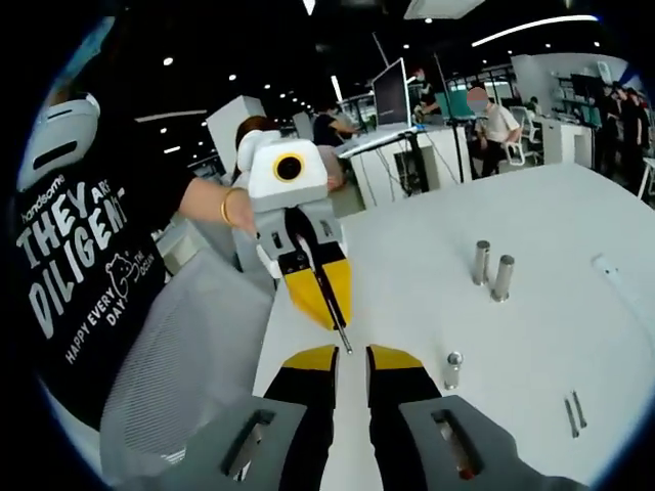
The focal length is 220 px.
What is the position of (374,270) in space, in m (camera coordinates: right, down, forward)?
(0.059, 0.037, 0.376)

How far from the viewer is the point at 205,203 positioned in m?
0.327

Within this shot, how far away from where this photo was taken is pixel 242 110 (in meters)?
3.422

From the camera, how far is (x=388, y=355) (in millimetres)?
94

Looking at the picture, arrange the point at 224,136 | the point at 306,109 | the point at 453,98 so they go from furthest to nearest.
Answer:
the point at 306,109, the point at 224,136, the point at 453,98

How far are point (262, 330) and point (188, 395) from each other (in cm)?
18.8

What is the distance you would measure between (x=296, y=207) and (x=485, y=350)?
0.263 metres

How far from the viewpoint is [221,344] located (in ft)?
0.977

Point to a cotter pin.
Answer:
[343,338]

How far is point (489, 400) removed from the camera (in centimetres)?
13.7

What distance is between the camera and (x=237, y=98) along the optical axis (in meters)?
3.268

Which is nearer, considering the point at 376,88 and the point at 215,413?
the point at 215,413

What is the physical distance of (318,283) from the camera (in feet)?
0.501

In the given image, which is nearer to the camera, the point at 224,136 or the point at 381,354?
the point at 381,354

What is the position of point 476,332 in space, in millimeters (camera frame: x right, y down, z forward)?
(164, 101, 210)

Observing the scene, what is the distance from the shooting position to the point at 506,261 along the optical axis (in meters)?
0.200

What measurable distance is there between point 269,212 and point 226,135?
15.845 ft

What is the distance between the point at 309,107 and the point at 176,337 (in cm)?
520.2
